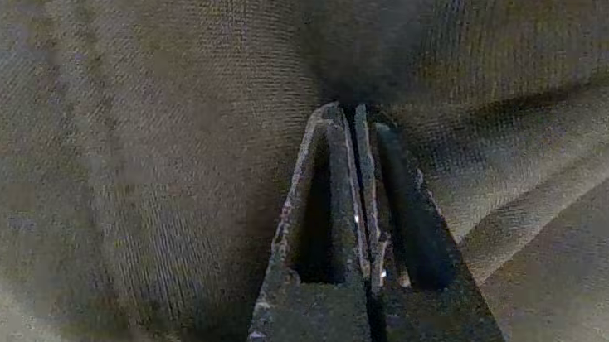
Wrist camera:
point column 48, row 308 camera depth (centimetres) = 12.6
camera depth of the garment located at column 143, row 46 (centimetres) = 11.0
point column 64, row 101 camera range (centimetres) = 11.4
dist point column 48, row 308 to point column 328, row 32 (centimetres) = 9.1
